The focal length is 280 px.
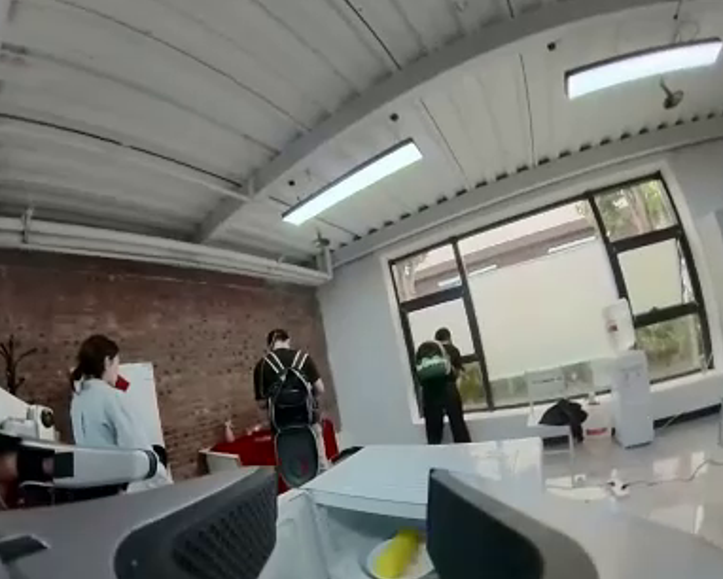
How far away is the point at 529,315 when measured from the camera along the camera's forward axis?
10.233 ft

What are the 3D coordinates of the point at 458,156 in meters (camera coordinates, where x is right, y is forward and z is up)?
(0.925, 2.621, 1.298)

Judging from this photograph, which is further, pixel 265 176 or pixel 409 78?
pixel 265 176

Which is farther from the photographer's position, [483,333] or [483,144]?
[483,333]

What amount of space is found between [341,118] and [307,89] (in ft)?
0.943

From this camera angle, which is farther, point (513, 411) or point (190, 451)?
point (513, 411)

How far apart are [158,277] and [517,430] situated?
410.0 centimetres

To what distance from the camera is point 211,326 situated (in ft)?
9.095

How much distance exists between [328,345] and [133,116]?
355.5 cm

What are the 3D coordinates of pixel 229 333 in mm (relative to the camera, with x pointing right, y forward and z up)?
(-1442, 2938, -461)

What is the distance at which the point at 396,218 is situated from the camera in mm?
3690

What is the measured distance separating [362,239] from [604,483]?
3.772m

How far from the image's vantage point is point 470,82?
177.1 cm

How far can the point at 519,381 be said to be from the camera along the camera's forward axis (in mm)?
3046

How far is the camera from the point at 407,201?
131.63 inches

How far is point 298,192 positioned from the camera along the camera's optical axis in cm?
275.4

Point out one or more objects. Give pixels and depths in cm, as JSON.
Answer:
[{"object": "microwave", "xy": [387, 473], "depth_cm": 51.3}, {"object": "corn", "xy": [400, 555], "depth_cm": 42.9}]

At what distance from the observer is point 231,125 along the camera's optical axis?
1.789 metres
